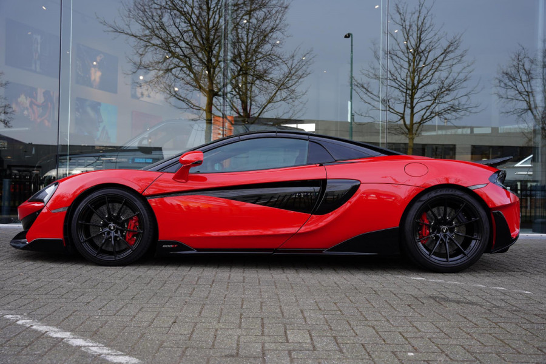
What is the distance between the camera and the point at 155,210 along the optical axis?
12.8 feet

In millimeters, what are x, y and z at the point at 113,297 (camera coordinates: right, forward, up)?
(-1072, 2979, -775)

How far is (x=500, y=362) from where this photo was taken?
2000 mm

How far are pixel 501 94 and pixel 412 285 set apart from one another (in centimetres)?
601

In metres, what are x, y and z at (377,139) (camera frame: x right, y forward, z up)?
(1.89, 8.09, 0.77)

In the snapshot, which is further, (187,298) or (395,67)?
(395,67)

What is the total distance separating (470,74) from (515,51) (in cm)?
86

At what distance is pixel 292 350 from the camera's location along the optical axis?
2115 mm

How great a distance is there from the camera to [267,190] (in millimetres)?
3881

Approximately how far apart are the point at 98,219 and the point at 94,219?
0.04m

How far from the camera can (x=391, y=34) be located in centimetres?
826

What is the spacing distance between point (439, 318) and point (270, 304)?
1040mm

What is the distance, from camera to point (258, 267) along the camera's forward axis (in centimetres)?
414

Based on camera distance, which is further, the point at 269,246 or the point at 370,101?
the point at 370,101

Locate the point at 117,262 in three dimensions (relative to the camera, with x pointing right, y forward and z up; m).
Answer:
(-1.39, 3.98, -0.73)

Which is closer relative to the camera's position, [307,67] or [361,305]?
[361,305]

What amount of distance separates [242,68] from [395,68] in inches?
112

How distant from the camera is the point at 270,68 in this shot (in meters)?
8.34

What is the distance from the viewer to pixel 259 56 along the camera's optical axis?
8336 millimetres

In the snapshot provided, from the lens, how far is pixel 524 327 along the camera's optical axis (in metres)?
2.52

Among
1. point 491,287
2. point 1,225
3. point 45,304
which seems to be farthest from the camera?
point 1,225

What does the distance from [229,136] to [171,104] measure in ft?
14.1

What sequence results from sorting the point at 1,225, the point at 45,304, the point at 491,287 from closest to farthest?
1. the point at 45,304
2. the point at 491,287
3. the point at 1,225
